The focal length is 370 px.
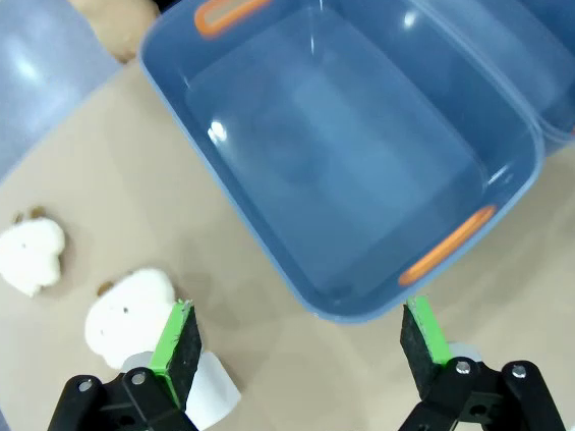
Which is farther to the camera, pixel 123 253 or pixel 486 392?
pixel 123 253

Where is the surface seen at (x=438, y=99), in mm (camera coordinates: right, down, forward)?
(135, -105, 303)

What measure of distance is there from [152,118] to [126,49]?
127mm

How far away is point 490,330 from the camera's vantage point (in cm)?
28.0

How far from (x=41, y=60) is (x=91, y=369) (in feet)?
5.299

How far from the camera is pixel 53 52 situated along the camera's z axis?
1.313 m

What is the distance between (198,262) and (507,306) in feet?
0.917

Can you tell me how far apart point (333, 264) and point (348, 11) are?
0.247m

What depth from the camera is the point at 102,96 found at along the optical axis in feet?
1.219

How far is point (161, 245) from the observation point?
32.8cm

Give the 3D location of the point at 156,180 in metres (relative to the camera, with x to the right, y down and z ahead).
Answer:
(-0.127, -0.033, 0.341)

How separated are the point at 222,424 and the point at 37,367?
221 mm

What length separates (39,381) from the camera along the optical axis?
31.3 centimetres

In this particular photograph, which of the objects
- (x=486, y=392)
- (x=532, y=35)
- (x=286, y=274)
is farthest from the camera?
(x=532, y=35)

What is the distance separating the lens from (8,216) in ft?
1.174

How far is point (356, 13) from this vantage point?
32.0 centimetres

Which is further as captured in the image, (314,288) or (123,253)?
(123,253)

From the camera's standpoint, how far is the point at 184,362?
11.9cm

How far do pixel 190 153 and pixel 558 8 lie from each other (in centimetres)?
42.3

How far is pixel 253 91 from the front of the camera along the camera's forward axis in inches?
13.38

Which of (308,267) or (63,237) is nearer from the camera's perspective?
(308,267)

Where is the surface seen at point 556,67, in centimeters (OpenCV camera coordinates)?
(30.0, -16.6, 31.1)

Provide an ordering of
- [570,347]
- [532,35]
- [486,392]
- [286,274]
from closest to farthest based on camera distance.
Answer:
[486,392]
[286,274]
[570,347]
[532,35]
